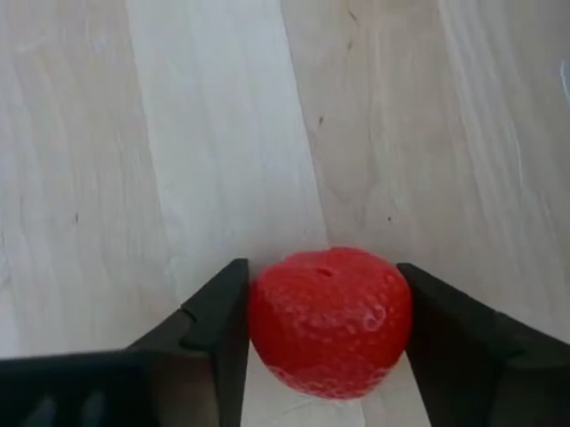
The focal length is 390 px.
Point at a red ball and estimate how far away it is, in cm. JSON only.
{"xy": [329, 308], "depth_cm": 7.6}
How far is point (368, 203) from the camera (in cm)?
10.8
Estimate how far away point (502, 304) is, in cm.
10.7
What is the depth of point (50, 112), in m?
0.11
